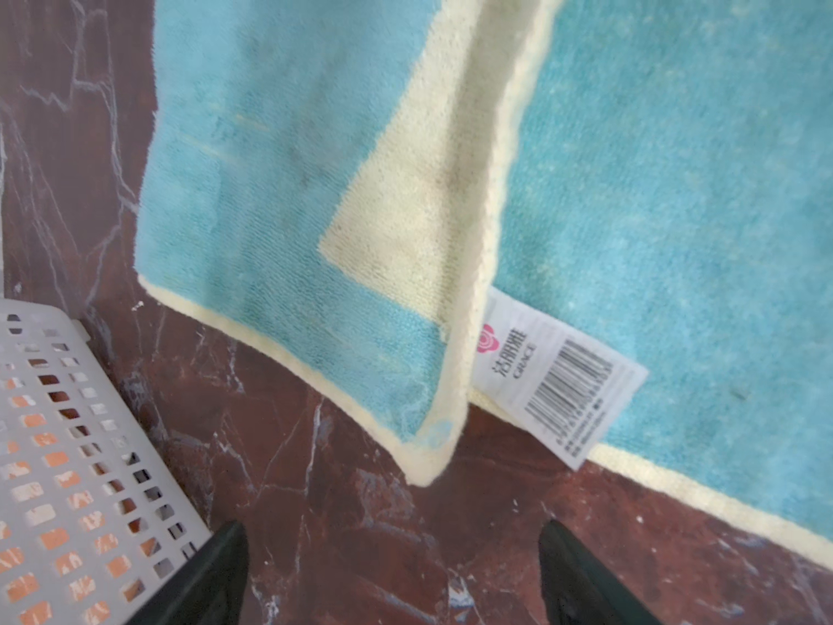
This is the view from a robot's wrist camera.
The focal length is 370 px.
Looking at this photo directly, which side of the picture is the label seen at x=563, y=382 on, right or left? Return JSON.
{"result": "right"}
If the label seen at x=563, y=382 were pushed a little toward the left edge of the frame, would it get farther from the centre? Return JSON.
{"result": "no"}
